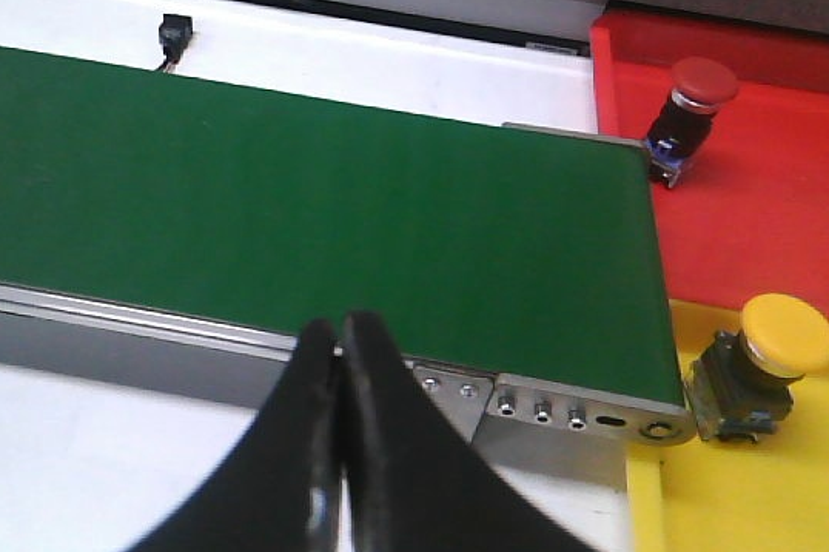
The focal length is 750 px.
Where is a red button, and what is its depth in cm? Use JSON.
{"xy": [703, 79], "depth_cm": 43.5}
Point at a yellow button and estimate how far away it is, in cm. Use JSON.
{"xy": [789, 333], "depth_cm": 32.1}
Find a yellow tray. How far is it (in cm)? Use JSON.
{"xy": [745, 500], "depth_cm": 34.7}
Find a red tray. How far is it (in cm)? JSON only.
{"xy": [745, 225], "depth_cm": 46.4}
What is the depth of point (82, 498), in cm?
33.1
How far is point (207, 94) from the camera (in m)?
0.41
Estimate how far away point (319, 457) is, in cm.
7.8
